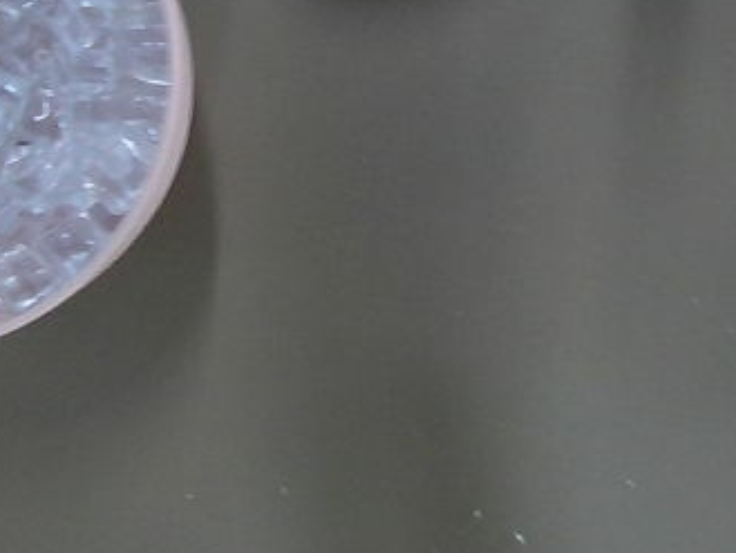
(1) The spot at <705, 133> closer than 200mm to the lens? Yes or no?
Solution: no
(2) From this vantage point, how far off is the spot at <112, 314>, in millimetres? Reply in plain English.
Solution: That's 463mm.
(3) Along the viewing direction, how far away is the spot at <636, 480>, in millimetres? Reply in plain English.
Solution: 430mm from the camera.
